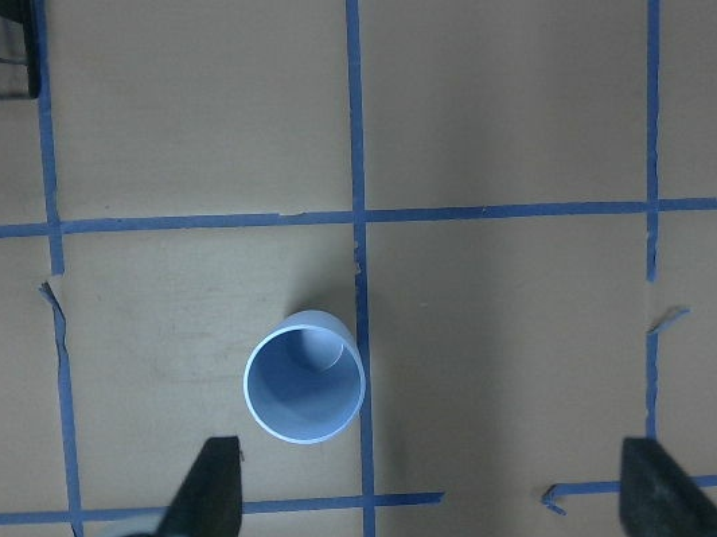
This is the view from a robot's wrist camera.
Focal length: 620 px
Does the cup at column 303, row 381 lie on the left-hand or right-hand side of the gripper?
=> left
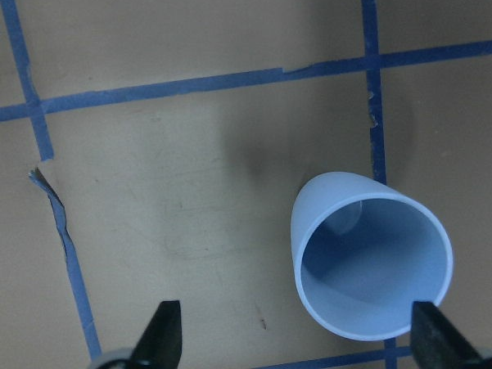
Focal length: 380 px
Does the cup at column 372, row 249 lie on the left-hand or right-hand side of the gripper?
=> right
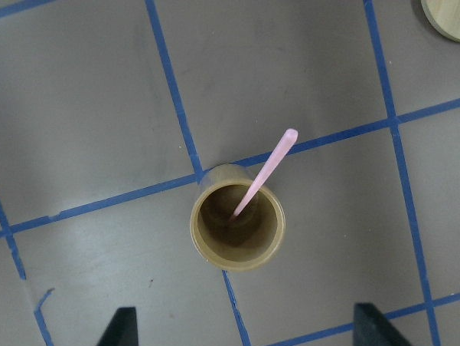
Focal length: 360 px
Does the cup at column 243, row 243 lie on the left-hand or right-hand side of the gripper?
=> right
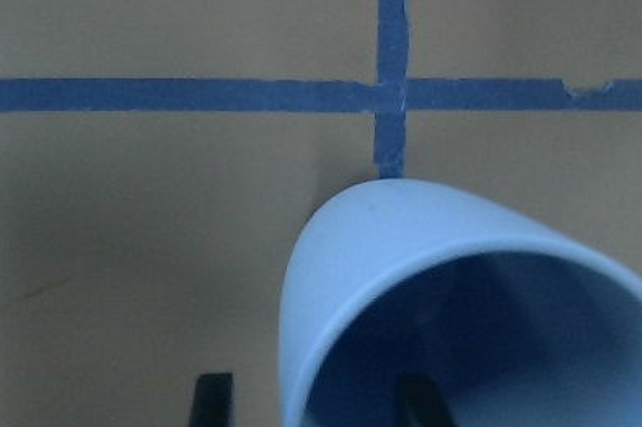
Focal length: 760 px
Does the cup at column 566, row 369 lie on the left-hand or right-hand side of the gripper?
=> right
